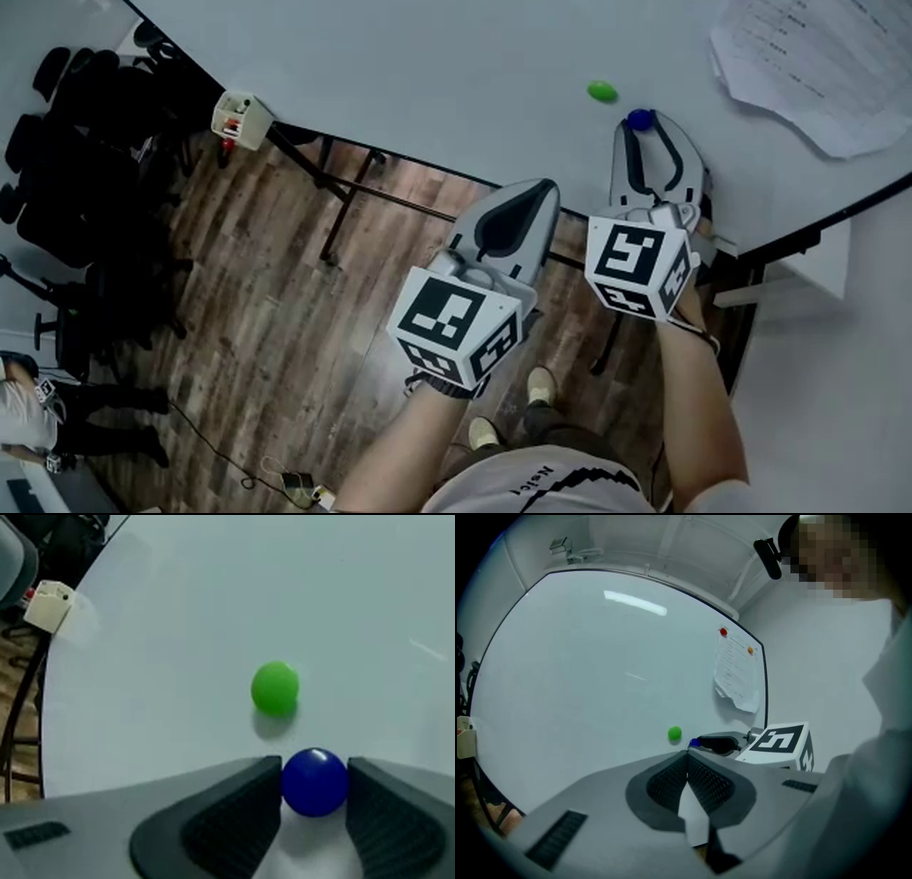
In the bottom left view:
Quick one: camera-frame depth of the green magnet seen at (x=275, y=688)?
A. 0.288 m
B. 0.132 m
B

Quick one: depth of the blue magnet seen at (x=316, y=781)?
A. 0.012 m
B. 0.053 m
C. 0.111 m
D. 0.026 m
C

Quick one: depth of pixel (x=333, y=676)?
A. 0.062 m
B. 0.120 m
B

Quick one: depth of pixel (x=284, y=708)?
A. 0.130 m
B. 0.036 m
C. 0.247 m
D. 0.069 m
A

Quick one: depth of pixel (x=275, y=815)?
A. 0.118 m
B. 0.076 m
A

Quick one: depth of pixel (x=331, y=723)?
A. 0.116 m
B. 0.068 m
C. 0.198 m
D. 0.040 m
A

